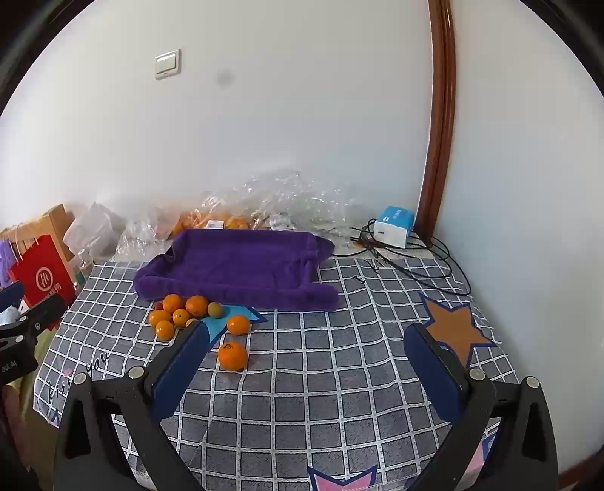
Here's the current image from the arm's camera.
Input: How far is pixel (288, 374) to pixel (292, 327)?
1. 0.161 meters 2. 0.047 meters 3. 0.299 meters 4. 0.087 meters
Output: 4.
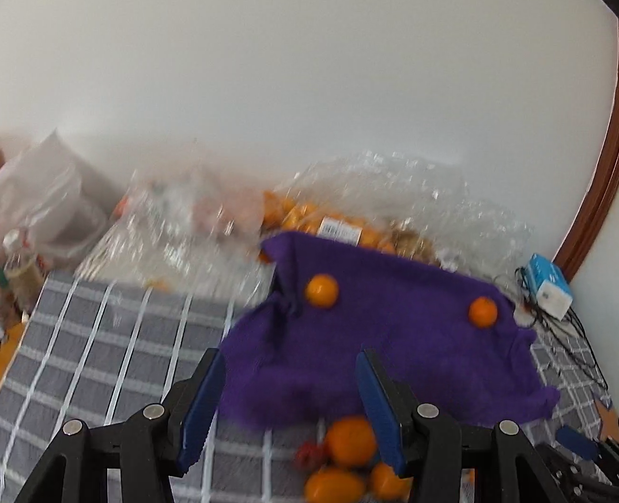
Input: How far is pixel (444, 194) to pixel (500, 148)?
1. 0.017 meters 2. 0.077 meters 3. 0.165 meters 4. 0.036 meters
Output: 3.
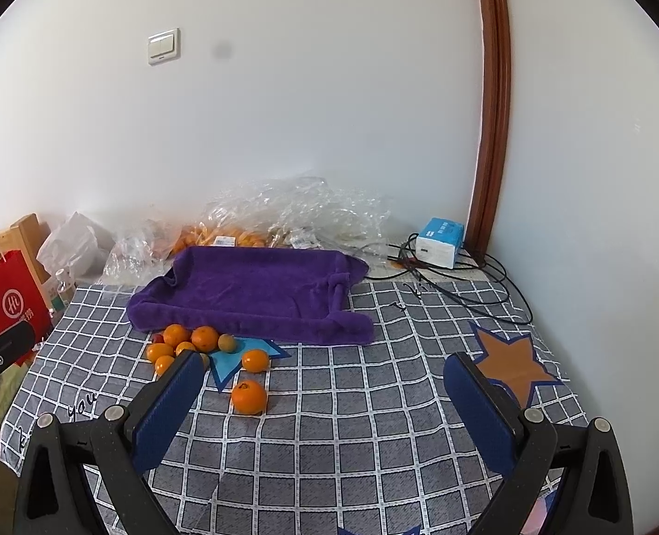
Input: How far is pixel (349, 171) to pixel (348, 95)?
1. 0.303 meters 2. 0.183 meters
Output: 2.
